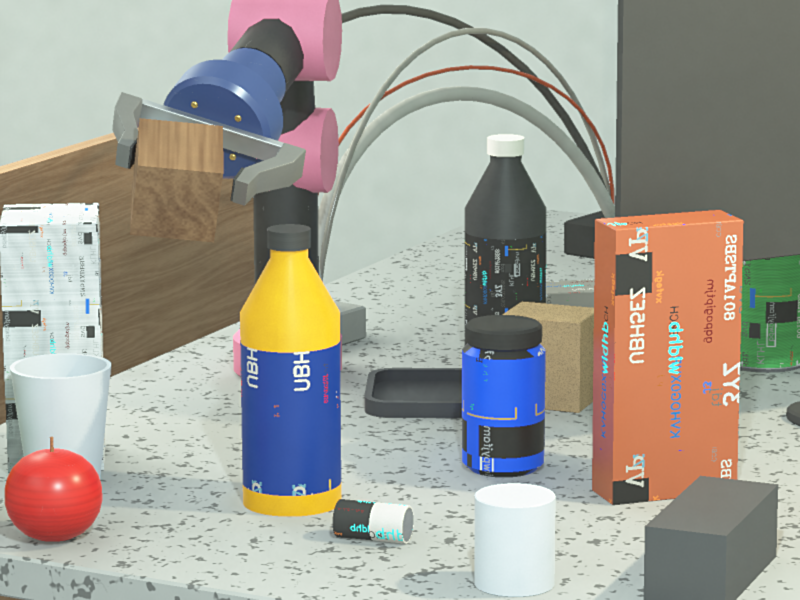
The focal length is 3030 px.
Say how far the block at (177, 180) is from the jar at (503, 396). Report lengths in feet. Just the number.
0.9
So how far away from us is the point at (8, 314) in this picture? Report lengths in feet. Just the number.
7.2
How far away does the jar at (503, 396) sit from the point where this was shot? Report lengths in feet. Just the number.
7.2
